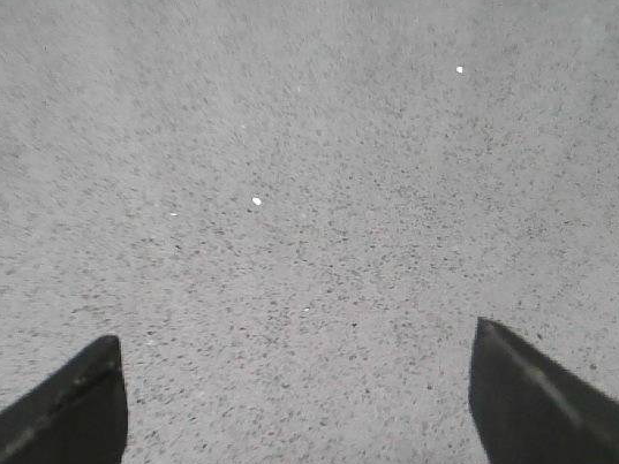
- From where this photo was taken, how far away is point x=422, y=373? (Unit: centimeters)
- 28.8 centimetres
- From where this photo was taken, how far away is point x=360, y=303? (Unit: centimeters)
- 31.3 centimetres
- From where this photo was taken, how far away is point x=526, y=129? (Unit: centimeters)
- 40.7 centimetres
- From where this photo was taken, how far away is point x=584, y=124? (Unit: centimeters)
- 41.1 centimetres
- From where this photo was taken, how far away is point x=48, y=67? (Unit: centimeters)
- 44.2 centimetres
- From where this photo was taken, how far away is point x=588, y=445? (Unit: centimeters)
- 7.6 centimetres
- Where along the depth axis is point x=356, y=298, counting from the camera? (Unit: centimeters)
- 31.4 centimetres
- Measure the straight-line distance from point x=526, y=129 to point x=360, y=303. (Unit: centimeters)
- 19.2 centimetres
